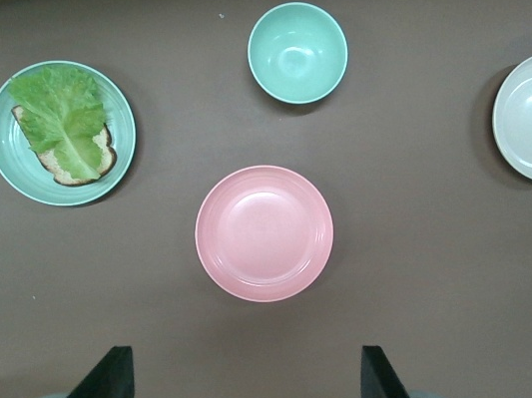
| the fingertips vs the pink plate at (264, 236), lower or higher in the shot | lower |
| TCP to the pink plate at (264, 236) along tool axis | 40.8 centimetres |
